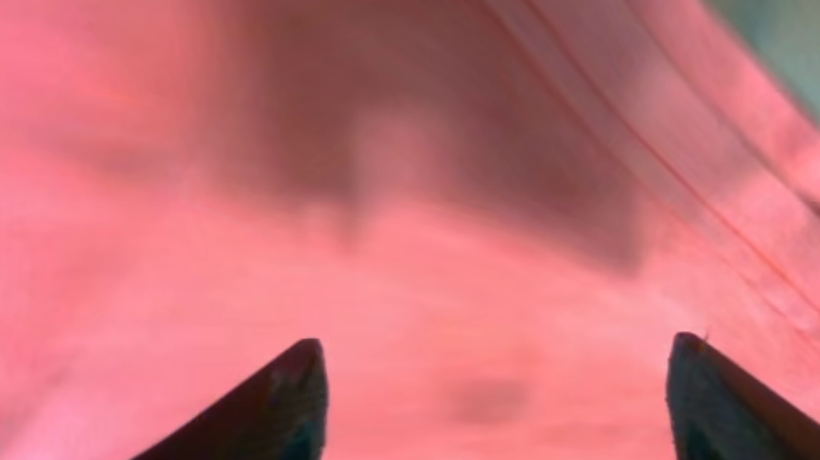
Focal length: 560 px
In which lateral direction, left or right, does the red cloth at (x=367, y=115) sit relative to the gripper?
Left.
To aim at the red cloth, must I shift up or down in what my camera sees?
Up.
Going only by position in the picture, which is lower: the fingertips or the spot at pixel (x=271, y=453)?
The spot at pixel (x=271, y=453).
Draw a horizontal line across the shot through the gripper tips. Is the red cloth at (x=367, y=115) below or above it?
Above.
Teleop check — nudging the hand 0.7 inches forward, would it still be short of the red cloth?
Yes.
